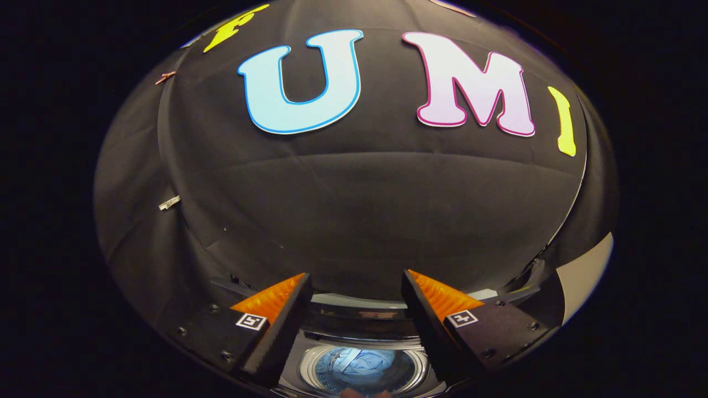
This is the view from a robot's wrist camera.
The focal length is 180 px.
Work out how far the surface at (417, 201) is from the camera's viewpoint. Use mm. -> Around 445 millimeters
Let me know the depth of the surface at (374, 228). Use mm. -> Around 506 millimeters
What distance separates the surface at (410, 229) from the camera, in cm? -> Around 49.7 centimeters
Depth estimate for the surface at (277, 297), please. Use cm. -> Around 10.2 centimeters
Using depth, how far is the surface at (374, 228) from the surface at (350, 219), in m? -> Around 0.073 meters
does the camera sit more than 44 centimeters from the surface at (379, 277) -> Yes
